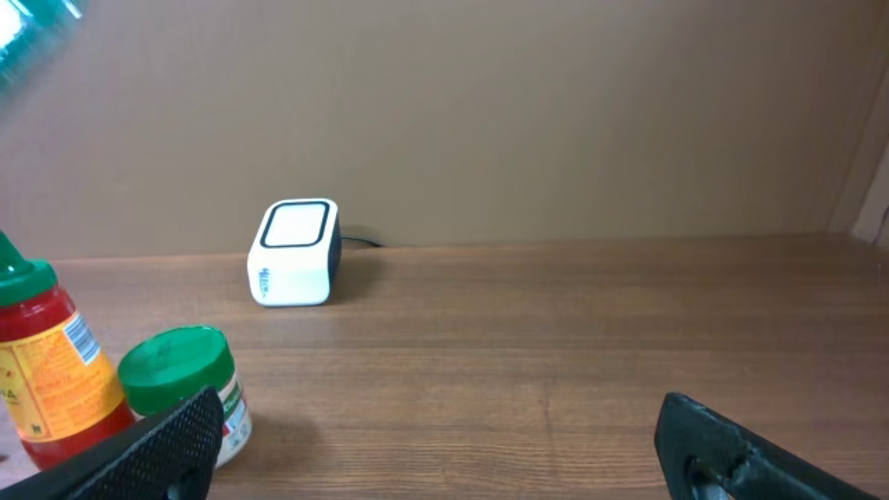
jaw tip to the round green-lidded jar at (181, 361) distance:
259 millimetres
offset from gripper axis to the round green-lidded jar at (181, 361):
left by 168 millimetres, down by 115 millimetres
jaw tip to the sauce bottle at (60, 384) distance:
295 millimetres
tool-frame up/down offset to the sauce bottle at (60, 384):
down by 117 millimetres
